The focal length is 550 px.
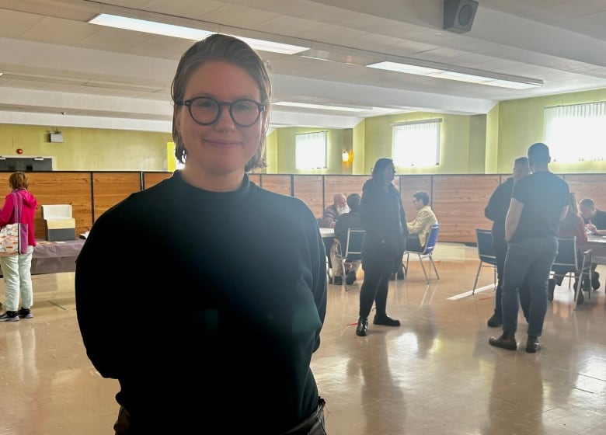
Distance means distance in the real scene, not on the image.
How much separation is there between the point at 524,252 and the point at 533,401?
1.15 metres

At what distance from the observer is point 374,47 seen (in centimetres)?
681

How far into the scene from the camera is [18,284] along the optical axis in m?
5.21

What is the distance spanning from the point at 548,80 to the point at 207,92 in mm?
9845

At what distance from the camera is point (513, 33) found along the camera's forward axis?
19.3 ft

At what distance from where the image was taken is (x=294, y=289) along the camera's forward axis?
3.20 feet

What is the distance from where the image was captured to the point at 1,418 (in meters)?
3.12

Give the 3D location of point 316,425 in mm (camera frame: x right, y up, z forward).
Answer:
(25, -383, 1013)

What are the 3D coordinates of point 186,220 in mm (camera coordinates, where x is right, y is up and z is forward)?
(-196, -6, 919)

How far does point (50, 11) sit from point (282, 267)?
193 inches

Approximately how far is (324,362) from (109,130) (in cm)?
1273

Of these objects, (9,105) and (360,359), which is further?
(9,105)

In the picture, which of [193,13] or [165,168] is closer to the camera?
[193,13]

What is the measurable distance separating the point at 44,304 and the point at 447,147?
32.2ft

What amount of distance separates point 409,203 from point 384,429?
883cm

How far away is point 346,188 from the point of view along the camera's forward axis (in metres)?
10.2

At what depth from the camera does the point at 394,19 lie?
16.3ft

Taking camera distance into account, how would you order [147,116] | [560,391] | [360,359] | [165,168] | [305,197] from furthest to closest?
[165,168]
[147,116]
[305,197]
[360,359]
[560,391]

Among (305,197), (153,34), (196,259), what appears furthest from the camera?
(305,197)

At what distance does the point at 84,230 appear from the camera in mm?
7000

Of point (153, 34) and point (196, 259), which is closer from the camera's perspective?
point (196, 259)

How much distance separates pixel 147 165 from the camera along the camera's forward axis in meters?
15.7

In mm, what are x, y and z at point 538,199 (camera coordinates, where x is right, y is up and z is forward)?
(1697, 131, 3949)
